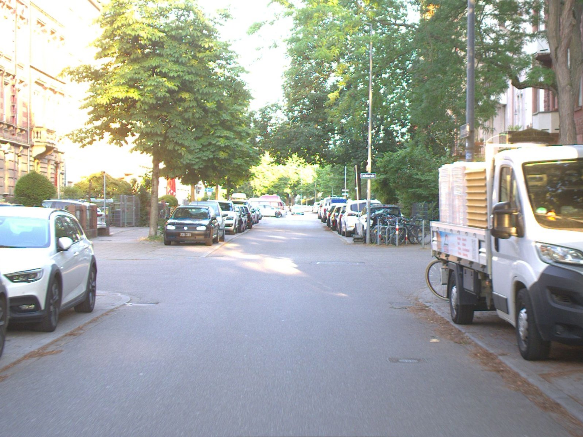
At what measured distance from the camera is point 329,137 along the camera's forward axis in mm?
72962

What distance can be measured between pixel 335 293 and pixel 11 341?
32.7 ft

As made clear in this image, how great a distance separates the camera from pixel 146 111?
148ft

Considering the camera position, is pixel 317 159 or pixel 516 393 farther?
pixel 317 159

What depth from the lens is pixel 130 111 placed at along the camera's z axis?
150ft

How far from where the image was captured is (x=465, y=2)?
46.2 meters

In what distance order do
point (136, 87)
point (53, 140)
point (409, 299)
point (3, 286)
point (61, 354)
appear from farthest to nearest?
1. point (53, 140)
2. point (136, 87)
3. point (409, 299)
4. point (61, 354)
5. point (3, 286)

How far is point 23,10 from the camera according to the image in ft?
214

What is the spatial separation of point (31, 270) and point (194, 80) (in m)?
31.8

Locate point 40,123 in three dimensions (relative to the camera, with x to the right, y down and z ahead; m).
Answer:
(-14.10, -5.28, 70.21)

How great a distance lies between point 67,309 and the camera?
50.7ft

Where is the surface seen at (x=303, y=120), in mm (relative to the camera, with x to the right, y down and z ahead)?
(739, -5958, 76618)

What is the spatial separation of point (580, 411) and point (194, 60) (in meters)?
37.9

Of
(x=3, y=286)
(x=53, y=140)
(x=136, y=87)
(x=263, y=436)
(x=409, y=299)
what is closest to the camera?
(x=263, y=436)

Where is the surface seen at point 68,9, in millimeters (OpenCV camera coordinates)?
(-13953, -13018, 78251)

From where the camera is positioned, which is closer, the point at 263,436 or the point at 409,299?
the point at 263,436

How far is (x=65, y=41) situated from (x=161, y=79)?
35295 mm

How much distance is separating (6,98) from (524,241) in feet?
173

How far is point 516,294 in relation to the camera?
12910 millimetres

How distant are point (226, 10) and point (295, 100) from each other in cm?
3019

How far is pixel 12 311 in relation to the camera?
12.4 metres

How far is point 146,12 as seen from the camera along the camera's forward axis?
46145 mm

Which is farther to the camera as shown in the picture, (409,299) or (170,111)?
(170,111)
